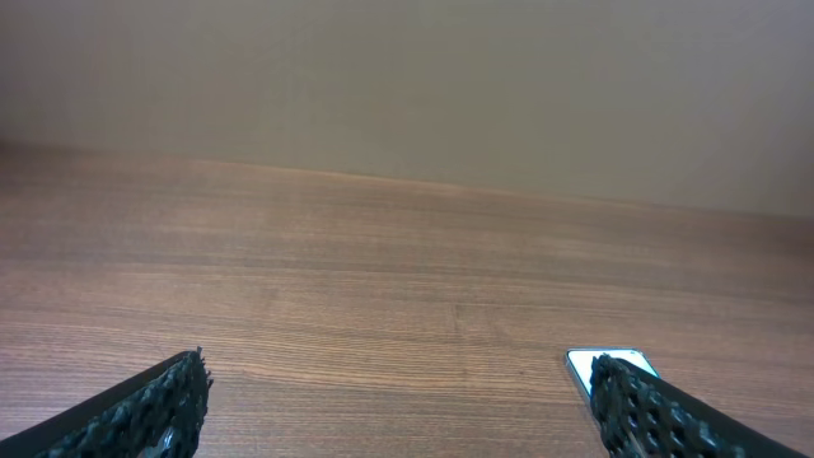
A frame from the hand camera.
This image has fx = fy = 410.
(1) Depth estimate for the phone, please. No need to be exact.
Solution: 0.34 m
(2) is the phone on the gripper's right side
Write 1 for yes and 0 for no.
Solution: 1
